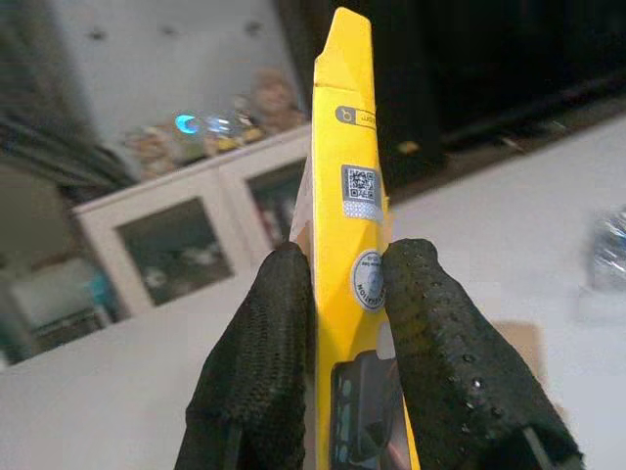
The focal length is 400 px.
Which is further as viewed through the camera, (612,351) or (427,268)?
(612,351)

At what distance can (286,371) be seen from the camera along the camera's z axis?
0.061 meters

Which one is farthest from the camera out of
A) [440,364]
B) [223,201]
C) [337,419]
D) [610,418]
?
[223,201]

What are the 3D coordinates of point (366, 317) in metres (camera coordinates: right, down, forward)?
(0.012, 0.020, 0.094)

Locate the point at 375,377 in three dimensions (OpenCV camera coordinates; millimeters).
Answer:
(14, 33, 91)

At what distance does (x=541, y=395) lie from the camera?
2.35 inches

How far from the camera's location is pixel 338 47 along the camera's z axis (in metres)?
0.134

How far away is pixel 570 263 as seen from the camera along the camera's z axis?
0.343m

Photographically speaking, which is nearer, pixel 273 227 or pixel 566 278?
pixel 566 278

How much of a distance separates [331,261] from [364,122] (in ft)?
0.159

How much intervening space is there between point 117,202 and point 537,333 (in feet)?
3.094

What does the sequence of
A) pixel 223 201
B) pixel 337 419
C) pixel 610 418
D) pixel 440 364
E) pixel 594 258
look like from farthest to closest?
pixel 223 201
pixel 594 258
pixel 610 418
pixel 337 419
pixel 440 364

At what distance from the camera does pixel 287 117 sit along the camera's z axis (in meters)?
1.257

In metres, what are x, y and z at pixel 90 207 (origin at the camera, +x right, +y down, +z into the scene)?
(-0.537, -0.066, 0.944)

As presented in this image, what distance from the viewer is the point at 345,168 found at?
0.356 feet

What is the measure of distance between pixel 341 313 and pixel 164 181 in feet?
3.197

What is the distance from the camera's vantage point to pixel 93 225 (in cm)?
95.0

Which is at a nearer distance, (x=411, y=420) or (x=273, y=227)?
(x=411, y=420)

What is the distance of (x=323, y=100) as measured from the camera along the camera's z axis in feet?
0.392

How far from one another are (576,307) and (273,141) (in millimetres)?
848

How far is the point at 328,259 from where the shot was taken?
95 millimetres

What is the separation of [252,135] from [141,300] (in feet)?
1.936

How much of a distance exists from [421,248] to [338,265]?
20mm
